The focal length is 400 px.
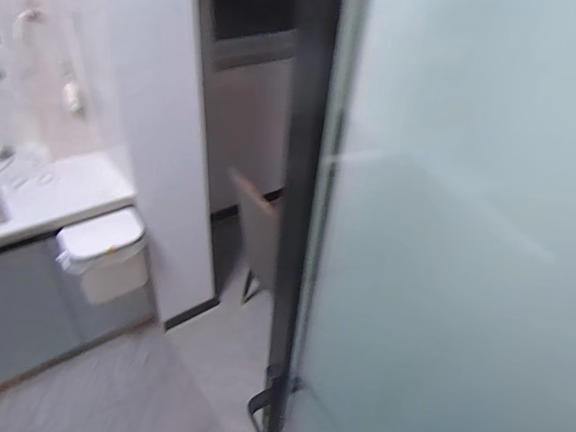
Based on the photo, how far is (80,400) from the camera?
1601 mm

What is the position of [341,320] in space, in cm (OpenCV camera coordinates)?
(20.0, 39.5, 148.7)

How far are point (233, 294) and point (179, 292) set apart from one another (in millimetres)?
256

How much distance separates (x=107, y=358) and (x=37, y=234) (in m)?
0.683

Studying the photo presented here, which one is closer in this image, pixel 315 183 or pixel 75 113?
pixel 315 183

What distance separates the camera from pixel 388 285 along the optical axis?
1.473 meters

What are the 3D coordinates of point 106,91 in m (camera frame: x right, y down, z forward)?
(-0.630, -0.429, 1.384)

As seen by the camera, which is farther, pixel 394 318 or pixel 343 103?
pixel 394 318

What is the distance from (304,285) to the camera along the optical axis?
457 millimetres

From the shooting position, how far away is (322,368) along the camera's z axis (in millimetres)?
1436

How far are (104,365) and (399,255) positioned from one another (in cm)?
135.9

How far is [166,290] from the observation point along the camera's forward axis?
171.6 cm

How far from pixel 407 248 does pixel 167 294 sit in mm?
1027

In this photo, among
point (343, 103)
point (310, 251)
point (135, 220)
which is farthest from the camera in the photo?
point (135, 220)

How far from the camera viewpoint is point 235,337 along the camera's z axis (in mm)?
1759

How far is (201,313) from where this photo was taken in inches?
74.18

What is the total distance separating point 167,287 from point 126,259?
41.7cm

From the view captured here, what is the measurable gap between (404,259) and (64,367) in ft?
5.233

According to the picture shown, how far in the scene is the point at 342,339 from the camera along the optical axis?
58.31 inches

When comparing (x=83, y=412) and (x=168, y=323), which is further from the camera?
(x=168, y=323)

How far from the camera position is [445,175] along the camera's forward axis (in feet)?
4.482

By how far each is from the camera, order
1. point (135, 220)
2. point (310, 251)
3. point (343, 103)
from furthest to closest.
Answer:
point (135, 220) > point (310, 251) > point (343, 103)

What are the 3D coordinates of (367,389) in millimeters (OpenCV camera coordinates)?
(288, 631, 1423)
